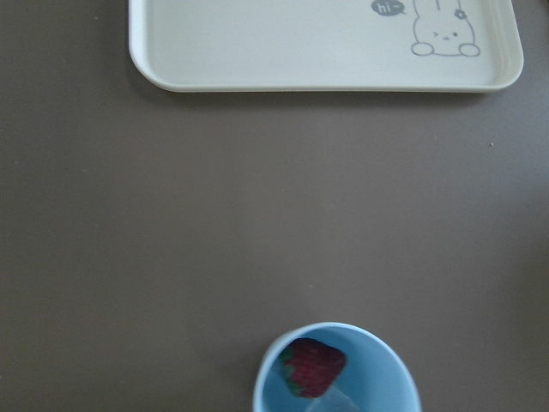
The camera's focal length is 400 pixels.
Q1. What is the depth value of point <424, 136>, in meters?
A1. It's roughly 0.308 meters from the lens.

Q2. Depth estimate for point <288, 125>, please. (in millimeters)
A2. It's 297 millimeters away.

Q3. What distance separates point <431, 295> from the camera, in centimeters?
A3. It's roughly 28.3 centimeters from the lens.

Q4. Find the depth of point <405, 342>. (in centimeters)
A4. About 27.3 centimeters from the camera.

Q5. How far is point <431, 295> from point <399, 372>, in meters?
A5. roughly 0.107 meters

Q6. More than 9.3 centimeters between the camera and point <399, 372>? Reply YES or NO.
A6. YES

